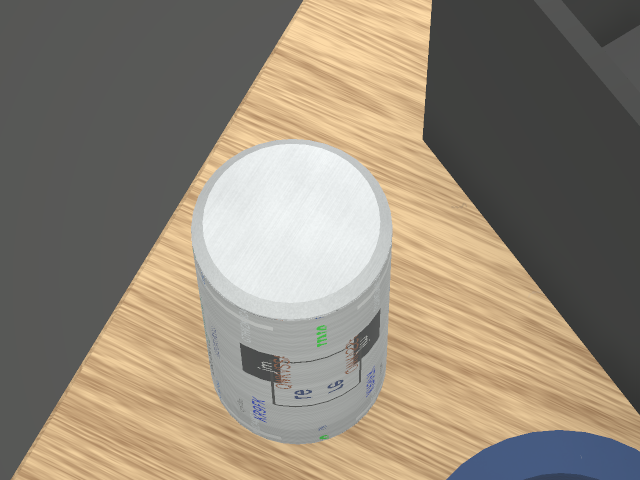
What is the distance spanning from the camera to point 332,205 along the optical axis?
696 mm

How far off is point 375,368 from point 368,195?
0.288 ft

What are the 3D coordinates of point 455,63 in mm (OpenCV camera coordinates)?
(49, -64, 766)

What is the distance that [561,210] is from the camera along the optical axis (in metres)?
0.751

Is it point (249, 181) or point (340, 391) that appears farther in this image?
point (340, 391)

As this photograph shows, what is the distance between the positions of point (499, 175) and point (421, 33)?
0.102 m

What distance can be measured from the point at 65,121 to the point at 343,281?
1068 mm

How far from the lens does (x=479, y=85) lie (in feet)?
2.483

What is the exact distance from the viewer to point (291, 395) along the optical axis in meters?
0.742

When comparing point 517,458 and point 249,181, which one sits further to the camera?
point 517,458

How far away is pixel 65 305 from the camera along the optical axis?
165.3 centimetres

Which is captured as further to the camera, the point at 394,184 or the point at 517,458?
the point at 394,184

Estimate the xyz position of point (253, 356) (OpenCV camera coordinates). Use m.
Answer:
(-0.022, 0.039, 0.718)

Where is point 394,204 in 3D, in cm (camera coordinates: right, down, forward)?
(2.9, -1.4, 83.3)

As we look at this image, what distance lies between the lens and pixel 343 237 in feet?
2.267

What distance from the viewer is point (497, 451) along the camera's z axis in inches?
30.00

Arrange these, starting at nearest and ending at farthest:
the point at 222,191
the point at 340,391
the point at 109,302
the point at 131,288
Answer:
the point at 222,191, the point at 340,391, the point at 131,288, the point at 109,302

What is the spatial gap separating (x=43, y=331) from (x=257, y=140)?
2.713 feet

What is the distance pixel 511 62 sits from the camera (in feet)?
2.356

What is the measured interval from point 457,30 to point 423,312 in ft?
0.397

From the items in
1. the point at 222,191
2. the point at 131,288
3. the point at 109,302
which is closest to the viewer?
the point at 222,191

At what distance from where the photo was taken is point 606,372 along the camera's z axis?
0.800 meters

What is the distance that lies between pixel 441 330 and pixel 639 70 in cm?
13.9
